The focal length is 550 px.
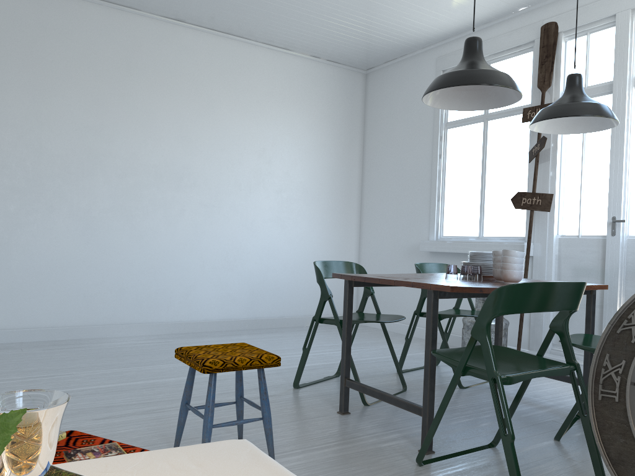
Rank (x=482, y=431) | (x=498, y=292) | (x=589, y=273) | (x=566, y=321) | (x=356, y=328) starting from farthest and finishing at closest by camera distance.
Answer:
(x=589, y=273) > (x=356, y=328) > (x=482, y=431) > (x=566, y=321) > (x=498, y=292)

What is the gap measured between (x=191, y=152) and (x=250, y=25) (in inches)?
65.1

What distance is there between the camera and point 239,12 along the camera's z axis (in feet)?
20.1

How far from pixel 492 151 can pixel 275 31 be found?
9.66ft

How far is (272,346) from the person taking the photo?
5948 mm

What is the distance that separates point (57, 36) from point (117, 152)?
1.30 m

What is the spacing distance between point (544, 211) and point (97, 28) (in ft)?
16.7

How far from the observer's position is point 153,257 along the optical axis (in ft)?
20.9

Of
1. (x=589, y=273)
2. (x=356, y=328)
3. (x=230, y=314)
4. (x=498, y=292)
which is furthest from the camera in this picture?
(x=230, y=314)

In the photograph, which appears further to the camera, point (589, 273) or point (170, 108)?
point (170, 108)

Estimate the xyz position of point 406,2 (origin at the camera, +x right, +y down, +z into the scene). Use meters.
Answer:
(0.92, -2.55, 5.71)

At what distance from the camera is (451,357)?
274 cm

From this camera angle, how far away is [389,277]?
3485 mm

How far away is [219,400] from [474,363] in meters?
1.93

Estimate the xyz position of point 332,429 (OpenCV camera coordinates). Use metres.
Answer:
(0.09, 1.10, 3.32)

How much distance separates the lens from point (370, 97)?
790 centimetres

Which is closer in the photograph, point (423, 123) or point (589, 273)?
point (589, 273)

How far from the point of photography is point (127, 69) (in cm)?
615

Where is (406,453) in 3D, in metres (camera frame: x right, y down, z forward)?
(0.48, 1.12, 2.99)

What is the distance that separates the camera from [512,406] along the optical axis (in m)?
3.05

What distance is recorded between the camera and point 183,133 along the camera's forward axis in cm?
652

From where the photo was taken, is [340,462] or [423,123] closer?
[340,462]

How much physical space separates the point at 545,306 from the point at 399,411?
1.60m
